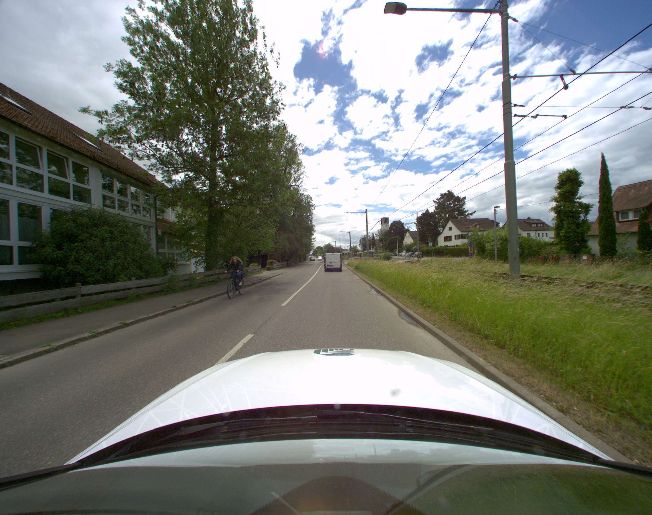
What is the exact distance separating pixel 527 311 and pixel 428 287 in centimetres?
340

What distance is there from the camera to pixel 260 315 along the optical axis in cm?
645

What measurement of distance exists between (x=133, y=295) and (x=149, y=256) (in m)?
2.32

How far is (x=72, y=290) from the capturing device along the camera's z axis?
741 centimetres

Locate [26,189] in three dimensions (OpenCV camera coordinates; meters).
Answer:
(-10.98, -2.36, 8.79)

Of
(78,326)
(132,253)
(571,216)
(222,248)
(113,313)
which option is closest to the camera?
(78,326)

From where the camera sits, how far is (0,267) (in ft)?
26.1

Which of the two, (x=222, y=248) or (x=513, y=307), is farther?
(x=222, y=248)

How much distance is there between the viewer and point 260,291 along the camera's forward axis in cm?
1211

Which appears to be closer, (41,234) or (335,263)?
(41,234)

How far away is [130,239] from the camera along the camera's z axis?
1048cm

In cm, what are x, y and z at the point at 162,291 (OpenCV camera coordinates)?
(-774, 161, 1124)

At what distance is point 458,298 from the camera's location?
579cm

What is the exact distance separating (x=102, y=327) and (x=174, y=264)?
865 cm

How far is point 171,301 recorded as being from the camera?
9.13 m

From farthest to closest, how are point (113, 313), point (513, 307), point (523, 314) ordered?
point (113, 313) > point (513, 307) > point (523, 314)

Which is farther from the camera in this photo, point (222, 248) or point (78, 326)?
point (222, 248)

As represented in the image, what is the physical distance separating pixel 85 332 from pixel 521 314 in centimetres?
873

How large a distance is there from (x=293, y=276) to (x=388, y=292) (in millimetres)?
12651

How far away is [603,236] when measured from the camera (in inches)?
768

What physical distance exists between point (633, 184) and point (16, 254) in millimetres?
49224

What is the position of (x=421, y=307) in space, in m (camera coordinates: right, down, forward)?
(2.44, 1.37, 6.51)

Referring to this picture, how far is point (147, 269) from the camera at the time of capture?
1104 cm
